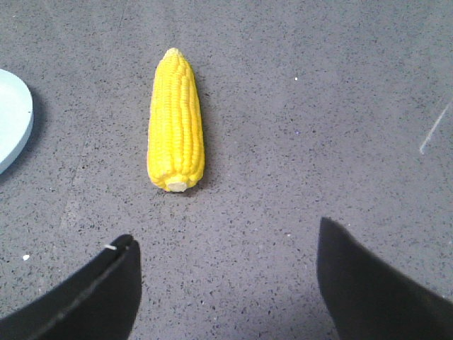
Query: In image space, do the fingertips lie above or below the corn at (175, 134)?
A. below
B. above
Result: A.
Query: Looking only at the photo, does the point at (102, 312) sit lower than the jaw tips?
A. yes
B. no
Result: A.
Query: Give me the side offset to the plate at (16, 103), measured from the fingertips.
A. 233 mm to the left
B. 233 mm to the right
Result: A.
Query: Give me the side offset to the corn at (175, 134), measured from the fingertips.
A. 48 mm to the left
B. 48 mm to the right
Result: A.
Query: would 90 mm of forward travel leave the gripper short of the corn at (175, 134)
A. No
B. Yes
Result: B.
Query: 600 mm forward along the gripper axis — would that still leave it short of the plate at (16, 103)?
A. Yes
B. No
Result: B.
